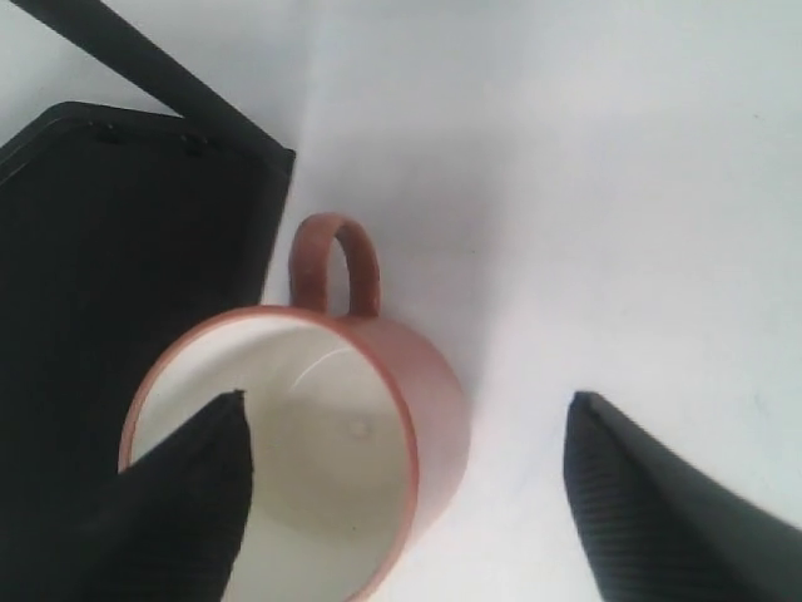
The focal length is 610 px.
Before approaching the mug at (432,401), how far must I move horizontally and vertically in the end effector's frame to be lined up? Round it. Shift 1 centimeter to the right and 3 centimeters down.
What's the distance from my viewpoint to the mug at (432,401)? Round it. It's 18 centimeters away.
